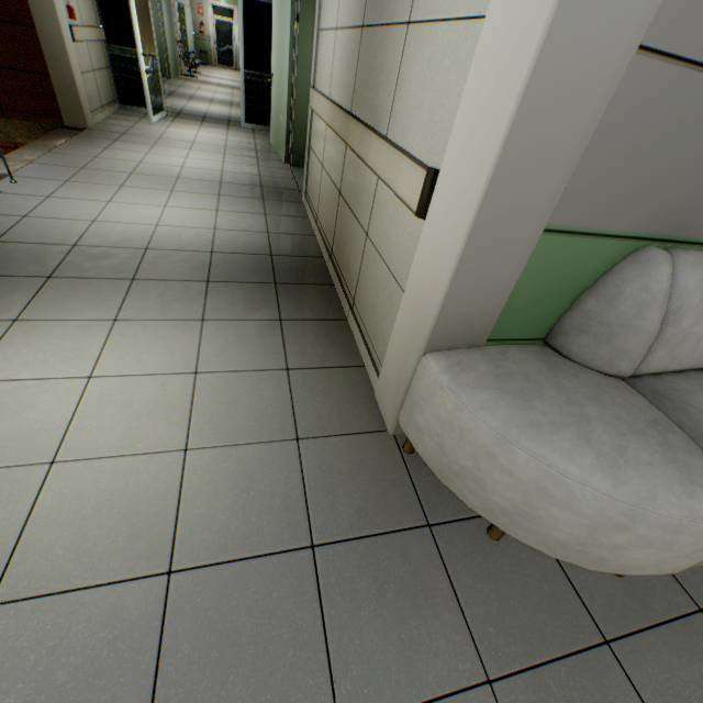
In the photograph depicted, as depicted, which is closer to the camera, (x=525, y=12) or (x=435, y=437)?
(x=525, y=12)

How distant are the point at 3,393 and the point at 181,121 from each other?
7.26 meters

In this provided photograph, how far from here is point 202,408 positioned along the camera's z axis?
1.77 metres

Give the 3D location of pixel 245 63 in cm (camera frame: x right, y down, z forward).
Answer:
(-205, -558, 680)

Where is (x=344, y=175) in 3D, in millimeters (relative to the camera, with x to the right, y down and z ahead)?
(-54, -1324, 2641)

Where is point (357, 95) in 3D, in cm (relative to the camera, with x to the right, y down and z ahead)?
(4, -167, 229)

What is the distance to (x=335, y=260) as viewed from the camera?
297 cm

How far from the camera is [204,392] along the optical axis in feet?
6.06

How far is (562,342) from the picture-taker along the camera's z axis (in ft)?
4.99

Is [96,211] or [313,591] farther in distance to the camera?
[96,211]

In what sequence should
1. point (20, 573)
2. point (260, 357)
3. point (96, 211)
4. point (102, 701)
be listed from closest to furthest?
point (102, 701), point (20, 573), point (260, 357), point (96, 211)

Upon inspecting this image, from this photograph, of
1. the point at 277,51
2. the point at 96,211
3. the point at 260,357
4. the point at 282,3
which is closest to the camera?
the point at 260,357

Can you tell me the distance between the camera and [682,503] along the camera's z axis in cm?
106

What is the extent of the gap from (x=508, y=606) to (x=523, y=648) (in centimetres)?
12

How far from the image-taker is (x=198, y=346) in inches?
82.9

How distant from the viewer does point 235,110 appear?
353 inches

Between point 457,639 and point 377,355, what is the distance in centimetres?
131

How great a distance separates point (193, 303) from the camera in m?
2.42

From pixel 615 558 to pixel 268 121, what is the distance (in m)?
8.84

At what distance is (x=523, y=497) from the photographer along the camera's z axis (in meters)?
1.21

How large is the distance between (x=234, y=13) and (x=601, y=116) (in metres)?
24.2

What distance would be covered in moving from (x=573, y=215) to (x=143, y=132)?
22.7 ft
